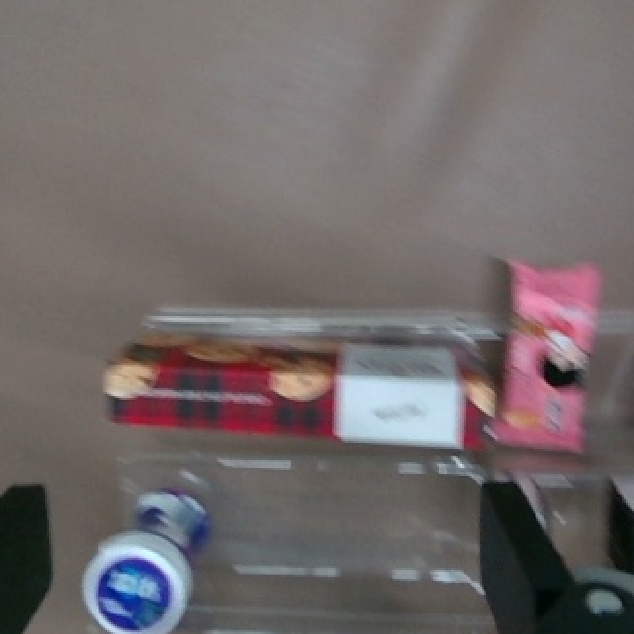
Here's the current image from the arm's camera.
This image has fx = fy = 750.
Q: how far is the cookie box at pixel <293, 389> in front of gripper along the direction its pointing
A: about 299 mm
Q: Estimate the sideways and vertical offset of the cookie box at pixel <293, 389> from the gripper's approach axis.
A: 7 mm to the left, 81 mm down
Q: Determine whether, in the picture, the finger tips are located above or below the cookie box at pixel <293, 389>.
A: below
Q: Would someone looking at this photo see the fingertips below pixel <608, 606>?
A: no
